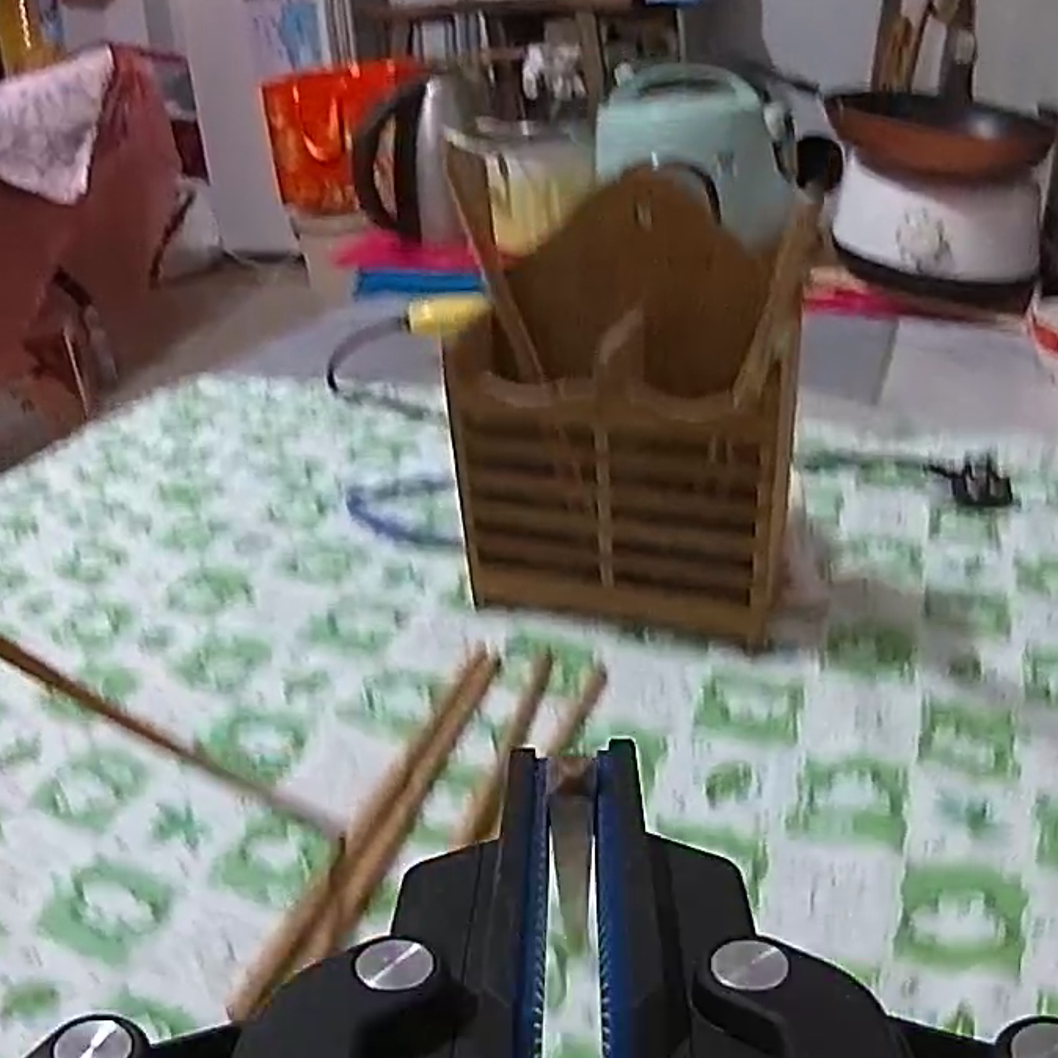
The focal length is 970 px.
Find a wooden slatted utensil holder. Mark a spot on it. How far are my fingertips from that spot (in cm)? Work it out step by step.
Where the fingertips would meet: at (583, 797), depth: about 12.9 cm
Wooden slatted utensil holder: at (620, 471), depth: about 41.0 cm
Forward = object depth - fingertip depth = 41.0 - 12.9 = 28.1 cm
Right of the fingertips: about 1.8 cm
Down from the fingertips: about -6.2 cm
Straight-line distance = sqrt(forward^2 + right^2 + down^2) = sqrt(28.1^2 + 1.8^2 + (-6.2)^2) = 28.8 cm
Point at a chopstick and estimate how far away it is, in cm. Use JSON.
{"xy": [316, 925], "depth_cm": 29.4}
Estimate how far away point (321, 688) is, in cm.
41.1
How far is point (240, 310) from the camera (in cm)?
243.8
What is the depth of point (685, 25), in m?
2.04
